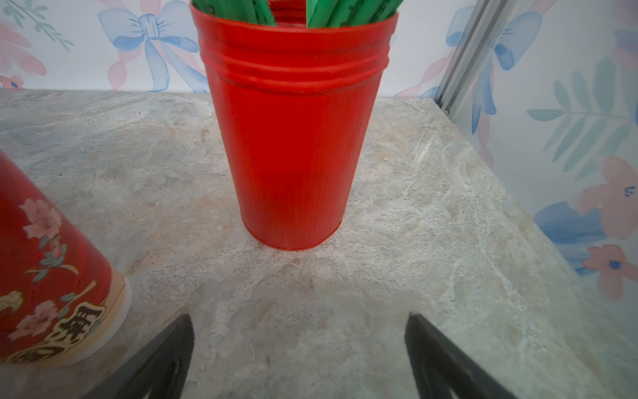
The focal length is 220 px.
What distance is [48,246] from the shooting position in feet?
0.35

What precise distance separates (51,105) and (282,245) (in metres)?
0.42

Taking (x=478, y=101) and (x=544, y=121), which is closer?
(x=544, y=121)

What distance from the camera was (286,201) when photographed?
0.15 metres

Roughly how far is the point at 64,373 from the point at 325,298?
171 mm

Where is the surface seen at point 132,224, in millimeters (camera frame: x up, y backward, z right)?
(-22, -209, -161)

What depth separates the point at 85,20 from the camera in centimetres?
33.1

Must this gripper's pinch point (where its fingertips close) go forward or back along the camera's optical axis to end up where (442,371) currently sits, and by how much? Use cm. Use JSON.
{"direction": "back", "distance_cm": 2.3}

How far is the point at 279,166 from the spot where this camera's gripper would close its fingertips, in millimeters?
81

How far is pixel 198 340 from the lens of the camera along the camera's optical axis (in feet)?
0.50

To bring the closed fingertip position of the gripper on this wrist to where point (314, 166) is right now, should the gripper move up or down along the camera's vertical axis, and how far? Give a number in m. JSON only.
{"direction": "up", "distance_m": 0.069}

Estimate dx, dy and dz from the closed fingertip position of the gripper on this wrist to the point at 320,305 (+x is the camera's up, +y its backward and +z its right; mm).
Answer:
(-24, -74, 11)

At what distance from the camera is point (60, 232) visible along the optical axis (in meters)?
0.11

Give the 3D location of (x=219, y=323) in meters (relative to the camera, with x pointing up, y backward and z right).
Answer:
(-0.082, -0.159, -0.061)

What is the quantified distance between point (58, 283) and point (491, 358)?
26.2 cm

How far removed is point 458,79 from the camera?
38.4 centimetres

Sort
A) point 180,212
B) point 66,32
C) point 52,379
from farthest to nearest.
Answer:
1. point 66,32
2. point 180,212
3. point 52,379

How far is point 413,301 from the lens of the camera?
0.17 metres

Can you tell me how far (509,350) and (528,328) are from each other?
26 millimetres

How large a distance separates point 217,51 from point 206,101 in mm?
290

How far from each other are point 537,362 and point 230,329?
211 mm

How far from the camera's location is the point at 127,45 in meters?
0.35

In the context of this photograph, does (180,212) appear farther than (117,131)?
No

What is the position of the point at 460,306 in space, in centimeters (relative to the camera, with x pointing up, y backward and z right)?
(-7.7, -17.3, 12.0)

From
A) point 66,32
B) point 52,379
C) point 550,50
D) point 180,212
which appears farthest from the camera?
point 66,32

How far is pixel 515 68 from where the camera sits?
302mm

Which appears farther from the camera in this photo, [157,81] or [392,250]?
[157,81]
